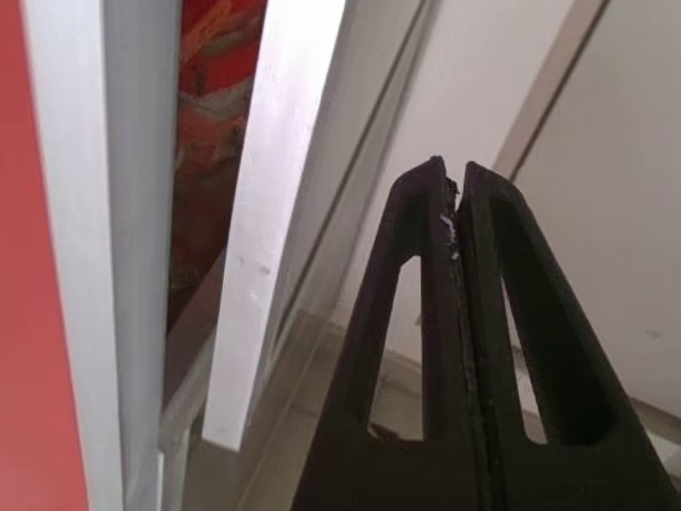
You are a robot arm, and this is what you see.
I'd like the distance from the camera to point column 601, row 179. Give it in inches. 42.2
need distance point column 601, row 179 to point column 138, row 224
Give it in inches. 35.0
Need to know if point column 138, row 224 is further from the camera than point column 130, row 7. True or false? true
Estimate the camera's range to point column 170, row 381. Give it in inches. 17.1
